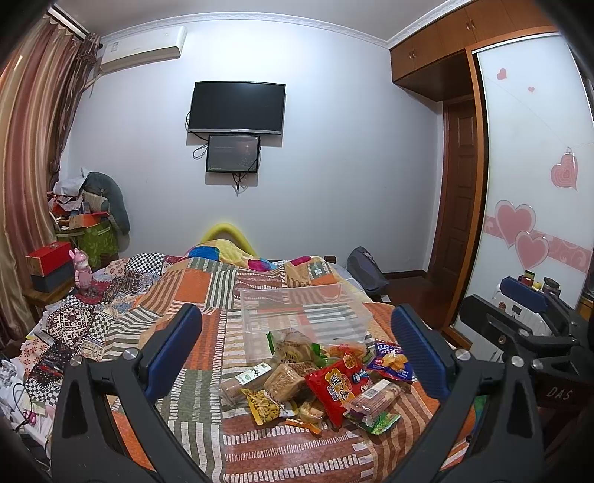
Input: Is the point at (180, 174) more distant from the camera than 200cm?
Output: Nope.
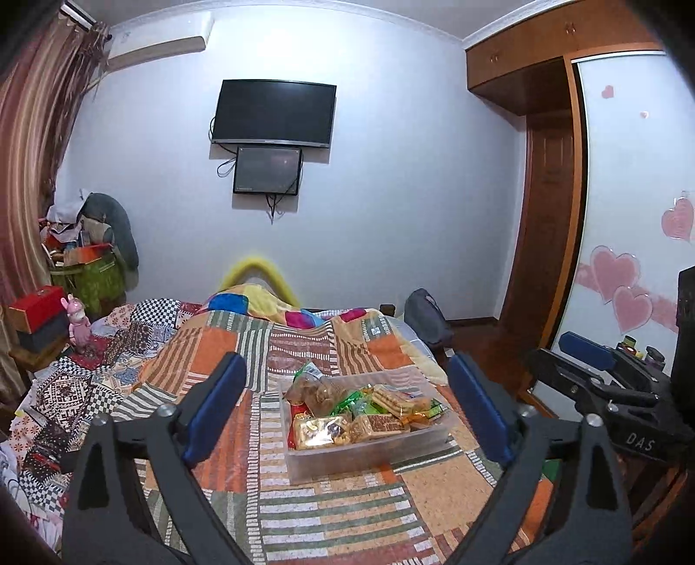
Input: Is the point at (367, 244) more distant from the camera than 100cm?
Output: Yep.
